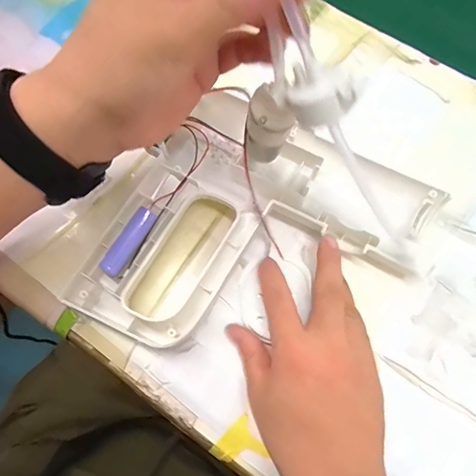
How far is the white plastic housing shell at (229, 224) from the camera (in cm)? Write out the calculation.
Edge pixels: (161, 142), (408, 279)
True span ≈ 19.3 cm
Span in the image = √((408 − 161)² + (279 − 142)²) = 282 px
Focal length ≈ 410 px
Depth = focal length × true span ÷ span in the image = 410 × 19.3 ÷ 282 = 28.1 cm
